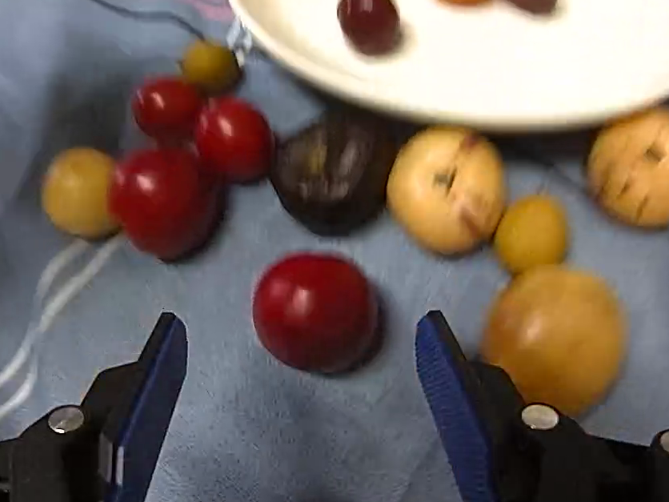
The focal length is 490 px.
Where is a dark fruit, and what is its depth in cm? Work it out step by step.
Pixel: (331, 172)
Edge pixels: (316, 232), (346, 109)
Size in pixels = sqrt((346 - 316)**2 + (232 - 109)**2) = 127 px
Physical size ~ 4.5 cm
Distance from the camera = focal length * physical size / size in pixels = 490 * 4.5 / 127 = 17.4 cm
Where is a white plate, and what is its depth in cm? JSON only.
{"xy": [631, 52], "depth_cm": 17.4}
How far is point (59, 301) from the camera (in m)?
0.192
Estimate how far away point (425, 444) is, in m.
0.136
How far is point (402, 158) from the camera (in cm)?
16.3
